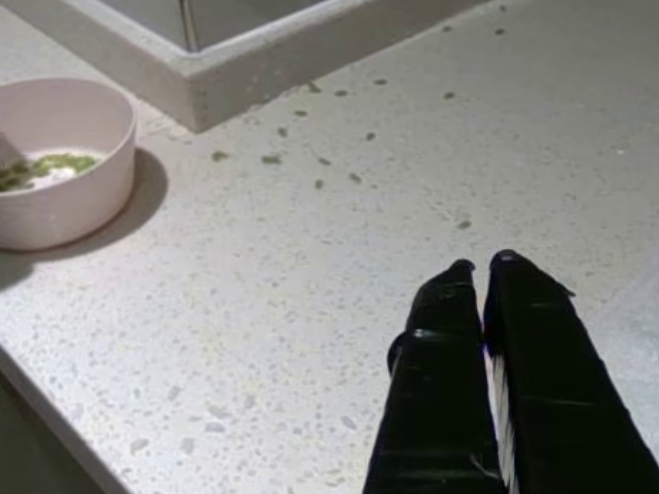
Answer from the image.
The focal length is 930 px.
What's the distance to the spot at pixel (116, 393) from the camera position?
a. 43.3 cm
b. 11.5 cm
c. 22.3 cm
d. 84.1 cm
a
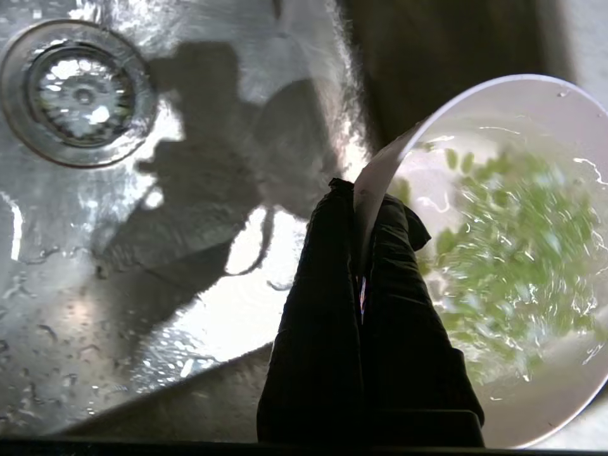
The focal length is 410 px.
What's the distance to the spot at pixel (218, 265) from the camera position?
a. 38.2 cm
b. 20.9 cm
a
